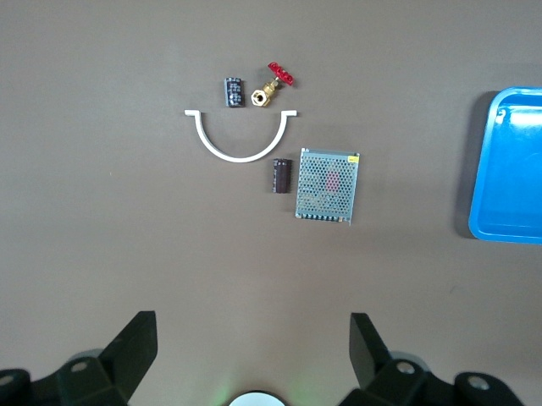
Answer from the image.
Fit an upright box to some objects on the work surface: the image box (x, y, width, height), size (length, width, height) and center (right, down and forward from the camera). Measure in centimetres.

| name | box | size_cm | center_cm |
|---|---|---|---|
| brass valve | [251, 62, 43, 45] | [7.4, 4.5, 4.0] | [-0.2, -19.8, 56.7] |
| metal power supply | [296, 148, 64, 75] | [12.5, 10.0, 3.9] | [9.9, -3.2, 59.4] |
| black cylindrical capacitor | [273, 158, 19, 36] | [6.1, 3.1, 2.5] | [2.2, -4.9, 60.3] |

